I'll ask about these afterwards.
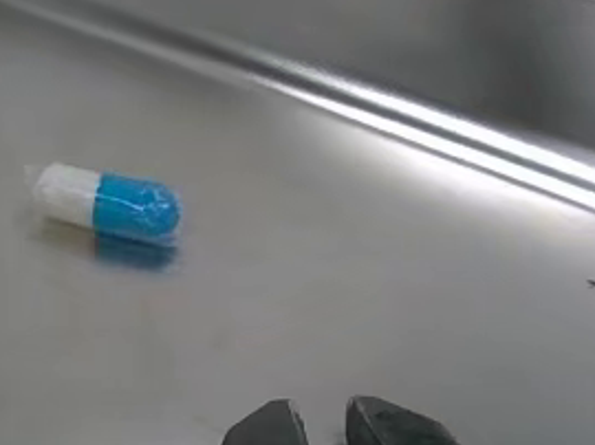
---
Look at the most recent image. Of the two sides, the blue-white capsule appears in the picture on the left.
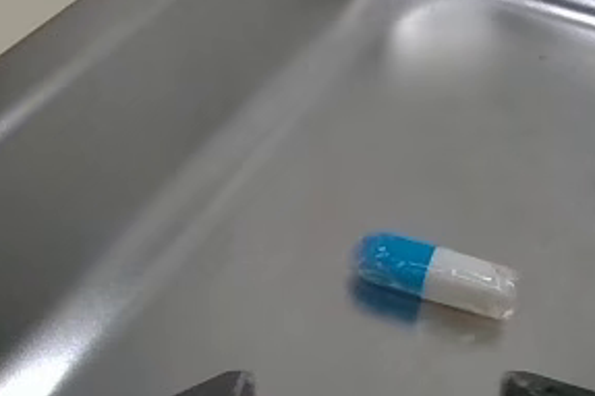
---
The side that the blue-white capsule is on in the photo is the right.
